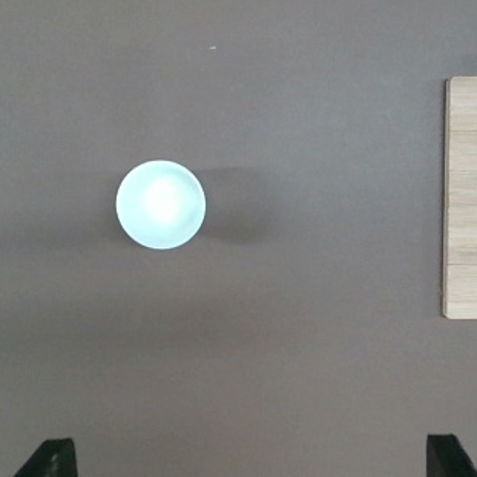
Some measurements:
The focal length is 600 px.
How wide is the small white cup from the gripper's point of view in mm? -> Looks like 76 mm.
